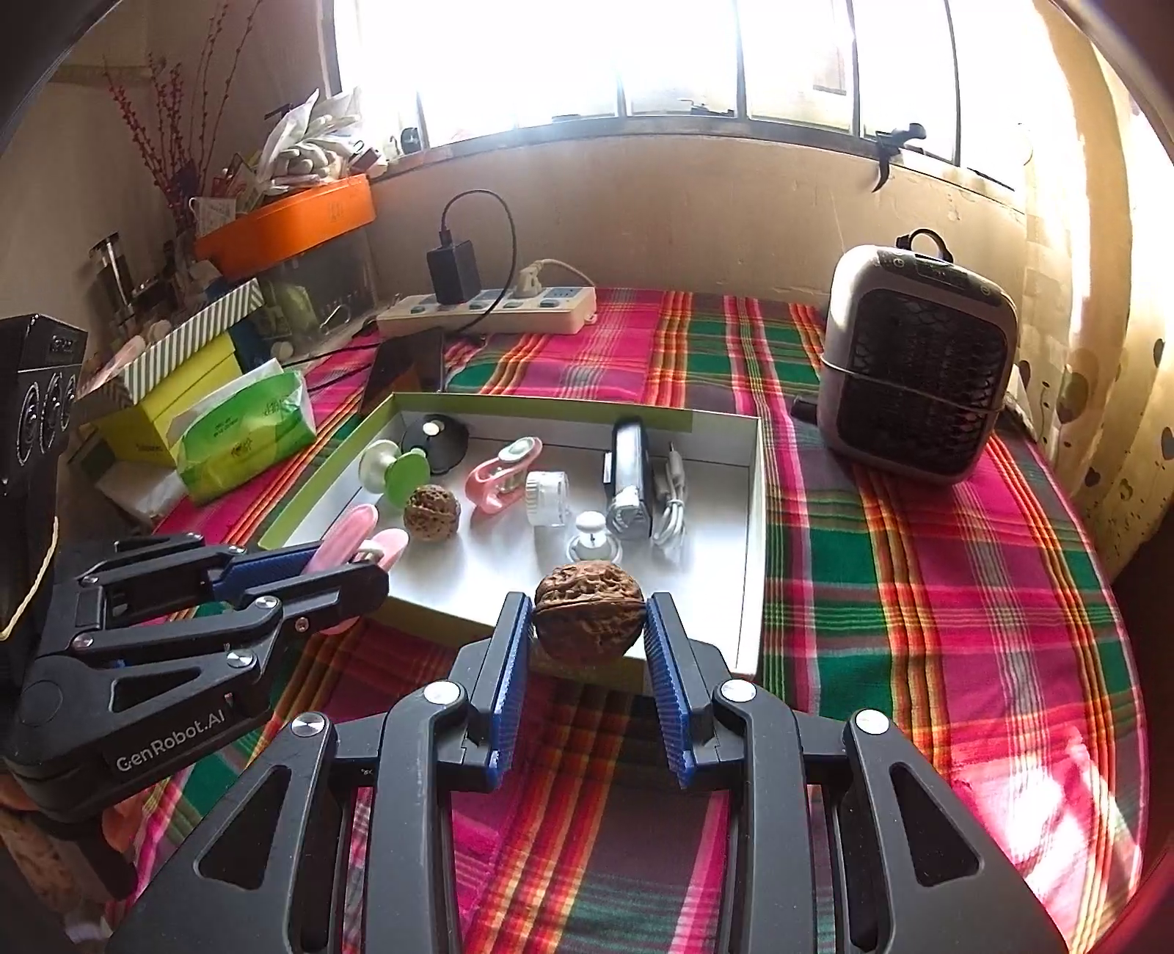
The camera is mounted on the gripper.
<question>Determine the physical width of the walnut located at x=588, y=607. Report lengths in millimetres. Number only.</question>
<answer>28</answer>
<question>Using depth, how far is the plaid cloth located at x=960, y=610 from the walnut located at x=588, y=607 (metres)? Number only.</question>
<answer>0.199</answer>
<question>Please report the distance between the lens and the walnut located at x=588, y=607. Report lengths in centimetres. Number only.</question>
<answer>10.9</answer>
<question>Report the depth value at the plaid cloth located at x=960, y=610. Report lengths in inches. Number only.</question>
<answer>6.4</answer>
